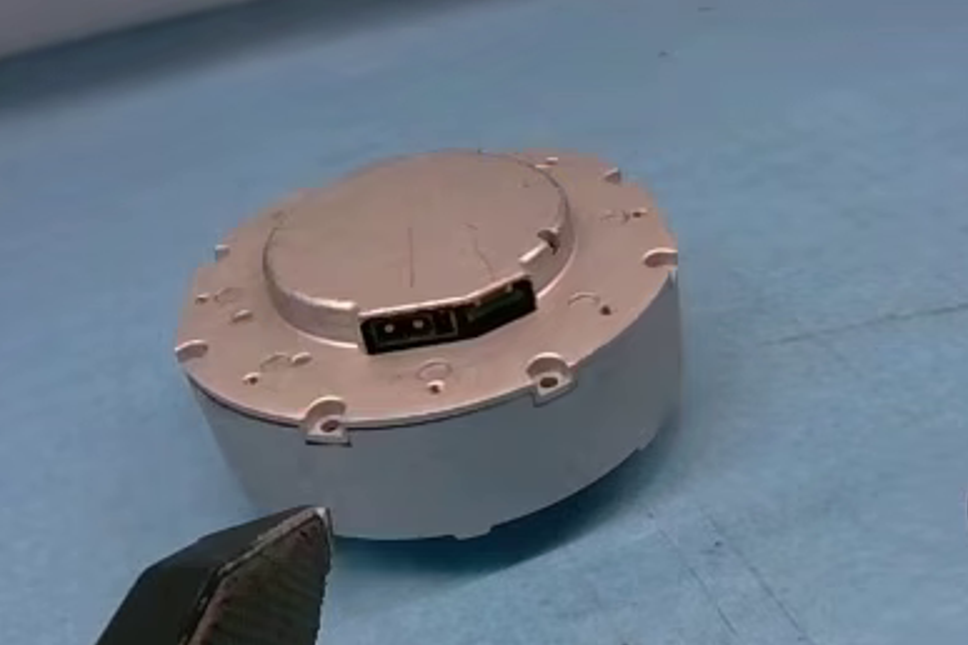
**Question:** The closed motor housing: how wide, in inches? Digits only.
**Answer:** 3.6

